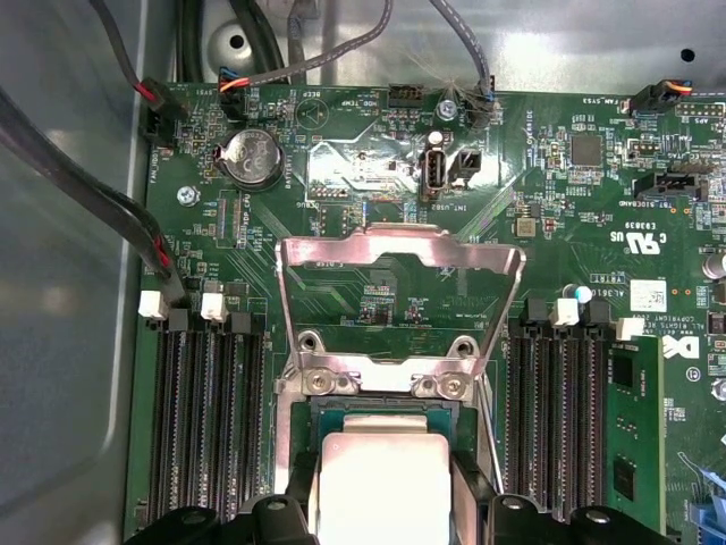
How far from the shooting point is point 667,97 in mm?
153

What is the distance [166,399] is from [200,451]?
22 mm

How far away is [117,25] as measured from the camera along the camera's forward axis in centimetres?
14.9

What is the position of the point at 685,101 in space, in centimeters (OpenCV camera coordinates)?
(12.1, -6.6, 16.7)

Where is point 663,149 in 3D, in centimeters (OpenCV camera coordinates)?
(11.2, -4.8, 16.5)

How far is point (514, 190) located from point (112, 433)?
166 millimetres

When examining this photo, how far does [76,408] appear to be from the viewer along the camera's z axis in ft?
0.440

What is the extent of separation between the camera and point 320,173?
0.544 ft

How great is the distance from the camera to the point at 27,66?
111mm

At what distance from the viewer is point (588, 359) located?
15.5 centimetres

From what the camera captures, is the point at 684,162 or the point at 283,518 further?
the point at 684,162

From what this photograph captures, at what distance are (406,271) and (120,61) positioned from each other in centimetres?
11.4

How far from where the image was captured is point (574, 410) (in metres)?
0.155

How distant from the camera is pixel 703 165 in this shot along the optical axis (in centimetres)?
16.1

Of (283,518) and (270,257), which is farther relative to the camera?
(270,257)

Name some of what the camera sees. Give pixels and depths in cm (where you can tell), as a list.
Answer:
- cpu cover (340, 248)
- green motherboard (590, 217): 16.4 cm
- silvery-tan cpu (374, 476): 14.4 cm

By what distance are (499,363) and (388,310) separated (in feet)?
0.143

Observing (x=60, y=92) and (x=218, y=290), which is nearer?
(x=60, y=92)
